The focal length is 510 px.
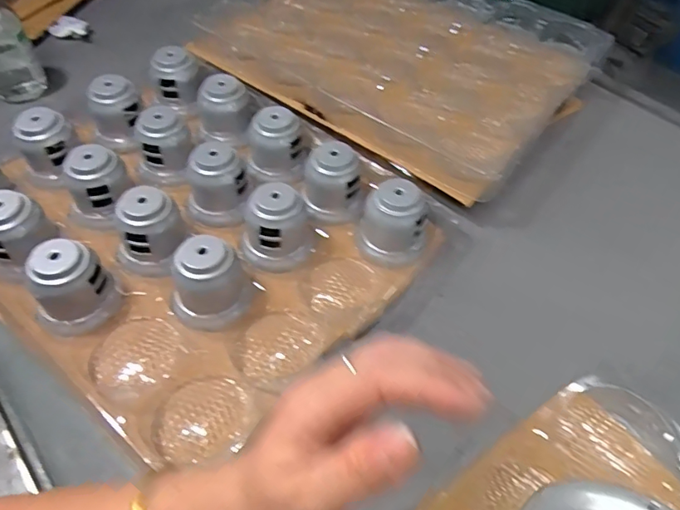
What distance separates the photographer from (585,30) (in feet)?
2.823

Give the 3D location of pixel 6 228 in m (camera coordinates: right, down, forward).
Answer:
(-0.362, -0.029, 0.538)

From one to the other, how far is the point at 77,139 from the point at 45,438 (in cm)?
38.0

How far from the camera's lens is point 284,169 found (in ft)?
2.302

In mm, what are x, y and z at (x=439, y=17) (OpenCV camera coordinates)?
(179, -429, 915)

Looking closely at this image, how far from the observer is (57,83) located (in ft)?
2.708

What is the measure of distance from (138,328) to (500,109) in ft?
1.875

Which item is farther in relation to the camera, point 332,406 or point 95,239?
point 95,239

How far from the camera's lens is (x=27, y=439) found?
495 mm

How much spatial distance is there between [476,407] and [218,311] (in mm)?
406

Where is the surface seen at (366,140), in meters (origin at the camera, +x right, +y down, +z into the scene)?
(0.038, -0.165, 0.730)

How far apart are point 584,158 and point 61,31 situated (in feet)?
3.053

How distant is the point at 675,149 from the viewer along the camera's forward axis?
2.686 ft

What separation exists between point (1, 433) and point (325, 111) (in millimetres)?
544

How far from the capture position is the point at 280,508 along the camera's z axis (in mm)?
206

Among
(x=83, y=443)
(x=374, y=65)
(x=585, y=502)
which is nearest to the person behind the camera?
(x=585, y=502)

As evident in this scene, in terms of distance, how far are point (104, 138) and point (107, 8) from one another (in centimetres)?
44.2

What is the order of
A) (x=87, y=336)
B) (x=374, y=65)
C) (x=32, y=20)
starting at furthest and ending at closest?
(x=32, y=20)
(x=374, y=65)
(x=87, y=336)

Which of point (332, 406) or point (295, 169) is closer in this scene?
point (332, 406)

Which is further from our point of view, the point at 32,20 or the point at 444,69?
the point at 32,20

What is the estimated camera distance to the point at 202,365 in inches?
20.90

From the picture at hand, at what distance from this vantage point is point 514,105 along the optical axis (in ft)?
2.440

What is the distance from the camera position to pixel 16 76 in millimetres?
786
